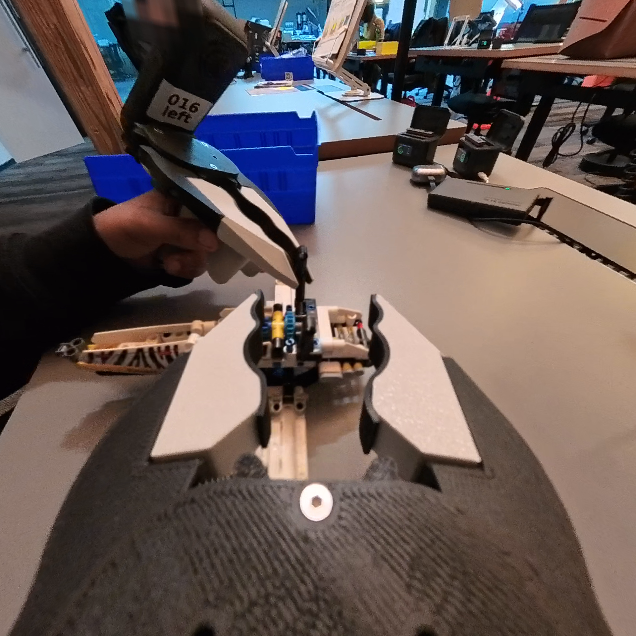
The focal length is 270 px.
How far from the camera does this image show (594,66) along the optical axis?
119.7cm

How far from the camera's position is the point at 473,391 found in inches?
3.06

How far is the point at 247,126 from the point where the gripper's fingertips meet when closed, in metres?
0.464

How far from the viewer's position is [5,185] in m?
2.662

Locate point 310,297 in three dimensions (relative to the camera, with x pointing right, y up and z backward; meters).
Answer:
(-0.008, 0.022, -0.283)

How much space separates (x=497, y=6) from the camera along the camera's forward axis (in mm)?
4166

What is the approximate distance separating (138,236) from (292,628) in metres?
0.251

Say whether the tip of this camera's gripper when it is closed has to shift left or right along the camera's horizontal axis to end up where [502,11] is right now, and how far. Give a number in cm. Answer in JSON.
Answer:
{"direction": "right", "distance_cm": 285.0}

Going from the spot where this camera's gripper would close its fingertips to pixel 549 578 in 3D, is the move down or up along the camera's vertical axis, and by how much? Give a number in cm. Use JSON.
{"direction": "down", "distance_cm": 5.8}

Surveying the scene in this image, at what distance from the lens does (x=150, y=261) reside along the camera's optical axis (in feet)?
0.795

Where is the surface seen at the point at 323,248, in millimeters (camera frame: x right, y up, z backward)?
(7, 91, -349)

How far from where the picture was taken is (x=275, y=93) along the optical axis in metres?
1.122

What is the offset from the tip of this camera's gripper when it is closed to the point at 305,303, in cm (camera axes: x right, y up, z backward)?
(-0.8, -0.5, -3.3)

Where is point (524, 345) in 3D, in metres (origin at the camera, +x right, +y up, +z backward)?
(0.179, -0.024, -0.231)

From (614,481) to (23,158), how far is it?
5.168 m

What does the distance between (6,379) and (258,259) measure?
0.267 meters

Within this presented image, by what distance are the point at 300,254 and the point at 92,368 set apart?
0.518ft

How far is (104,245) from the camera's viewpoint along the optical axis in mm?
225

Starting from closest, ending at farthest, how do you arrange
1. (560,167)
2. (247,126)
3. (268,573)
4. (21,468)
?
(268,573), (21,468), (247,126), (560,167)

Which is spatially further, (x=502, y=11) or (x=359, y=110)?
(x=502, y=11)

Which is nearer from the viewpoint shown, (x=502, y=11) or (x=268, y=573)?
(x=268, y=573)

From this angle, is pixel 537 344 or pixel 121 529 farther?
pixel 537 344

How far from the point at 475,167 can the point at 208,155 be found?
0.465 m

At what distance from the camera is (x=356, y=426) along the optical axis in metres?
0.189

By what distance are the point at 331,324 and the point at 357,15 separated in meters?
1.038

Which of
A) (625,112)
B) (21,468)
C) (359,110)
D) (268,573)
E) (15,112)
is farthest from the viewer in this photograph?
(15,112)

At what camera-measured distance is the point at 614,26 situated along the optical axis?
125.9 centimetres
